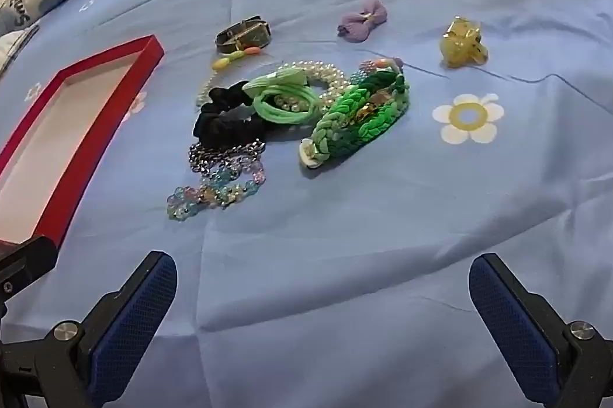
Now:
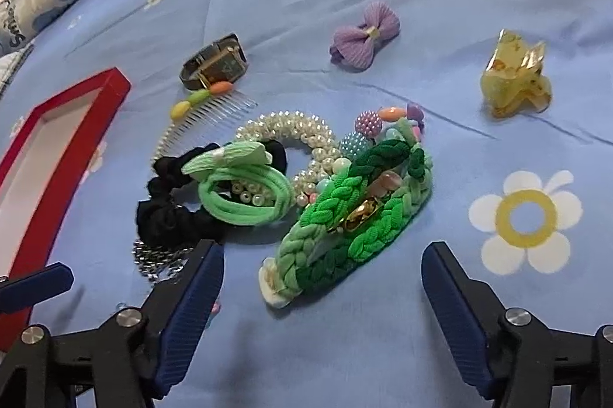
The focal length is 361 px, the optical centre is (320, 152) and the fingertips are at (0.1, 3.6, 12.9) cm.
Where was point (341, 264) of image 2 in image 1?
[353, 141]
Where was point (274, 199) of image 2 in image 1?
[308, 106]
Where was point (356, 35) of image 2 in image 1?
[358, 18]
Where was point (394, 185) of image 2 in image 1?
[385, 99]
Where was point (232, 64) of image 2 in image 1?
[260, 36]
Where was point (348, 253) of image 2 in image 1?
[358, 133]
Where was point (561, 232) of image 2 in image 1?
[491, 122]
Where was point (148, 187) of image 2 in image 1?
[203, 110]
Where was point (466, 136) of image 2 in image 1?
[430, 77]
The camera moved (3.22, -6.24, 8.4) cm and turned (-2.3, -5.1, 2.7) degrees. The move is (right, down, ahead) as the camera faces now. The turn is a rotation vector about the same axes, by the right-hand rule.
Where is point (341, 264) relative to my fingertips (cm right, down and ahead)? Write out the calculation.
Same point in image 1: (353, 141)
Lens distortion: small
Without the rotation = (353, 141) rotated by (2.3, 5.1, -2.7) degrees = (385, 124)
Parallax in y = 124 - 264 = -140 px
Pixels from centre = 124 - 152 = -28 px
Depth = (focal length * move down - pixels from centre * move ahead) / parallax = (361 * (-6.24) - (-28) * 8.4) / (-140) = (-2252.64 - (-235.2)) / (-140) = -2017.44 / (-140) = 14.4 cm
Right of the camera = (x - centre x) * depth / focal length = (341 - 320) * 14.4 / 361 = 0.8 cm
Down from the camera = (y - centre y) * depth / focal length = (264 - 152) * 14.4 / 361 = 4.5 cm
Offset = (right, down, depth) - fingertips = (0.8, 4.5, 14.4) - (0.1, 3.6, 12.9) = (0.7, 0.9, 1.5) cm
If I closed now, would that point be between the fingertips? maybe
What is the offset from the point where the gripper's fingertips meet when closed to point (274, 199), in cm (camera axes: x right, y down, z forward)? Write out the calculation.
Same point in image 1: (308, 106)
Lens distortion: small
Without the rotation = (308, 106) rotated by (2.3, 5.1, -2.7) degrees = (338, 91)
Parallax in y = 91 - 199 = -108 px
Pixels from centre = 91 - 152 = -61 px
Depth = (focal length * move down - pixels from centre * move ahead) / parallax = (361 * (-6.24) - (-61) * 8.4) / (-108) = (-2252.64 - (-512.4)) / (-108) = -1740.24 / (-108) = 16.1 cm
Right of the camera = (x - centre x) * depth / focal length = (274 - 320) * 16.1 / 361 = -2.1 cm
Down from the camera = (y - centre y) * depth / focal length = (199 - 152) * 16.1 / 361 = 2.1 cm
Offset = (right, down, depth) - fingertips = (-2.1, 2.1, 16.1) - (0.1, 3.6, 12.9) = (-2.2, -1.5, 3.2) cm
If I closed now, would that point be between the fingertips? no
